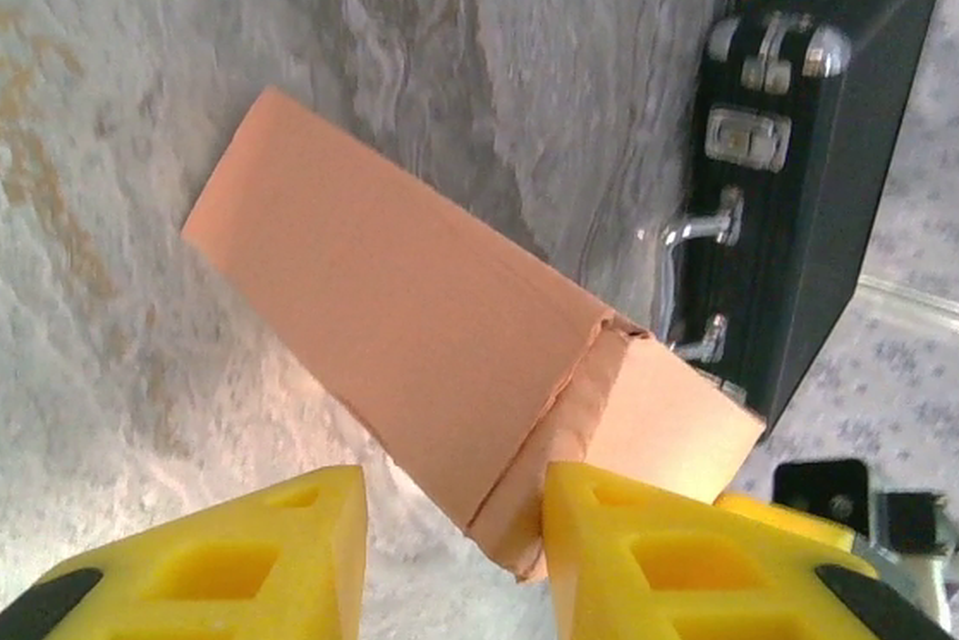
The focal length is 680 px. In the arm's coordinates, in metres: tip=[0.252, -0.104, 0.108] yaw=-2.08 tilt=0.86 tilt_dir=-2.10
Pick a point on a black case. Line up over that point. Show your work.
Black case: pixel (810, 69)
Going straight down, the gripper lands at: (122, 279)
Offset right in the picture ~ 0.290 m
Offset up in the picture ~ 0.008 m
Picture right, in the arm's axes = (cos(yaw), sin(yaw)) = (cos(-2.08), sin(-2.08)) = (-0.487, -0.873)
Picture up, in the arm's axes = (-sin(yaw), cos(yaw)) = (0.873, -0.487)
Move = offset right * picture right + offset up * picture up = 0.290 * (-0.487, -0.873) + 0.008 * (0.873, -0.487) = (-0.134, -0.257) m
Goal = tip + move = (0.252, -0.104) + (-0.134, -0.257) = (0.118, -0.361) m
Length of the move = sqrt((-0.134)**2 + (-0.257)**2) = 0.290 m
Already lined up (within 0.02 m)? 0.290 >= 0.02, so no
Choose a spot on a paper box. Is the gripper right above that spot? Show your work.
Paper box: pixel (487, 370)
Going straight down, the gripper lands at: (122, 279)
Offset right in the picture ~ 0.017 m
Offset up in the picture ~ 0.009 m, after correcting for the viewing angle (in raw pixels, the point is below the landing spot)
Picture right, in the arm's axes = (cos(yaw), sin(yaw)) = (cos(-2.08), sin(-2.08)) = (-0.487, -0.873)
Picture up, in the arm's axes = (-sin(yaw), cos(yaw)) = (0.873, -0.487)
Move = offset right * picture right + offset up * picture up = 0.017 * (-0.487, -0.873) + 0.009 * (0.873, -0.487) = (0.000, -0.019) m
Goal = tip + move = (0.252, -0.104) + (0.000, -0.019) = (0.252, -0.123) m
Length of the move = sqrt(0.000**2 + (-0.019)**2) = 0.019 m
Lined up (within 0.02 m)? 0.019 < 0.02, so yes
